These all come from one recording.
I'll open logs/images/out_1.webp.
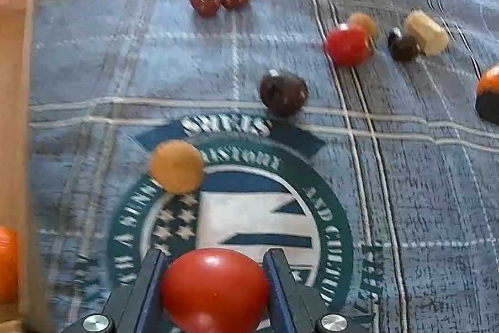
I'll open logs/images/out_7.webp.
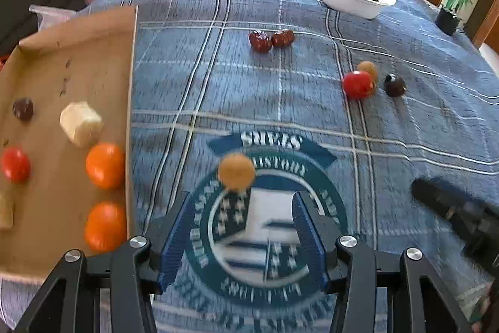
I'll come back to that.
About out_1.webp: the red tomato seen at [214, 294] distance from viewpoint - 9.5 cm
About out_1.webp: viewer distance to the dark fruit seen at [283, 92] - 18.2 cm
